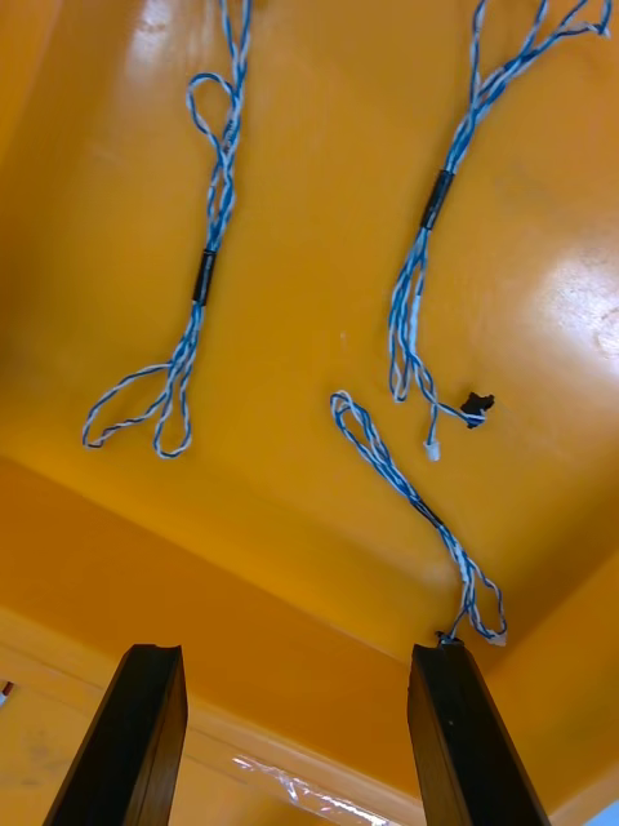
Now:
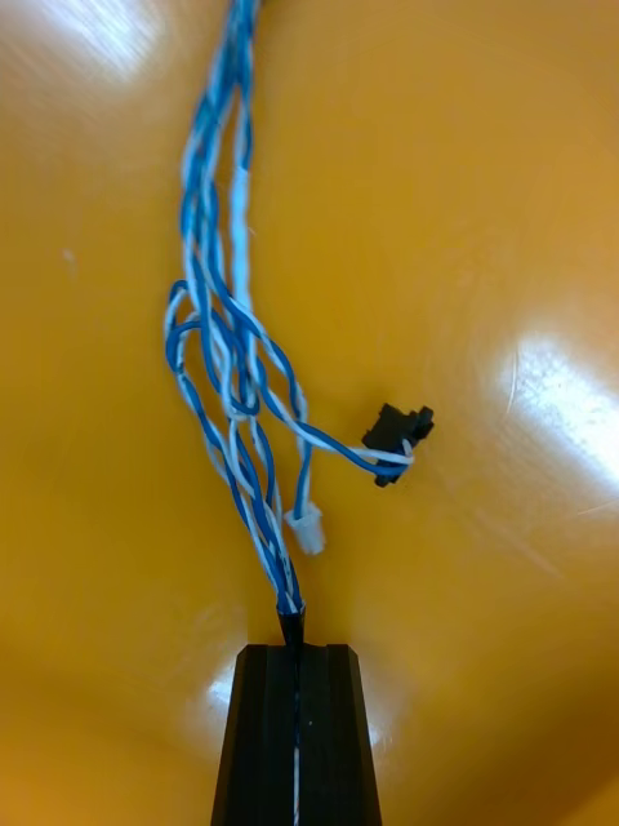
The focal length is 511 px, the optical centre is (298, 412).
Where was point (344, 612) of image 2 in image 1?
[461, 489]
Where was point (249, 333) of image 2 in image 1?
[415, 364]
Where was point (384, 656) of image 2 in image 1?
[482, 509]
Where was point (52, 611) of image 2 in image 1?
[318, 501]
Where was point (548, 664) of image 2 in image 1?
[566, 507]
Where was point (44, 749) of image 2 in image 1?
[311, 571]
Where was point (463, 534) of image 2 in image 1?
[518, 446]
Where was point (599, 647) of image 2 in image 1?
[591, 496]
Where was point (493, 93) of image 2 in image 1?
[523, 245]
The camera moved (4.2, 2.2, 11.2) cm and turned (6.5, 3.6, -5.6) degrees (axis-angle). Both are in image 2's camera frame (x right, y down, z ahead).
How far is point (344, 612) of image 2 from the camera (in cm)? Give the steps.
Match in image 1: (461, 489)
Lens distortion: small
Without the rotation = (461, 489) rotated by (-6.5, -3.6, 5.6) degrees = (419, 562)
Disparity in x = 419 − 344 = 75 px
Pixels from centre = 419 − 298 = 121 px
Depth = (focal length × move right − pixels from centre × move ahead) ÷ disparity = (511 × 4.2 − 121 × 11.2) ÷ 75 = (2146.2 − 1355.2) ÷ 75 = 791 ÷ 75 = 10.5 cm
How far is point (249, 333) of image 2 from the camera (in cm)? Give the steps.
Match in image 1: (415, 364)
Lens distortion: small
Without the rotation = (415, 364) rotated by (-6.5, -3.6, 5.6) degrees = (383, 432)
Disparity in x = 383 − 249 = 134 px
Pixels from centre = 383 − 298 = 85 px
Depth = (focal length × move right − pixels from centre × move ahead) ÷ disparity = (511 × 4.2 − 85 × 11.2) ÷ 134 = (2146.2 − 952) ÷ 134 = 1194.2 ÷ 134 = 8.9 cm
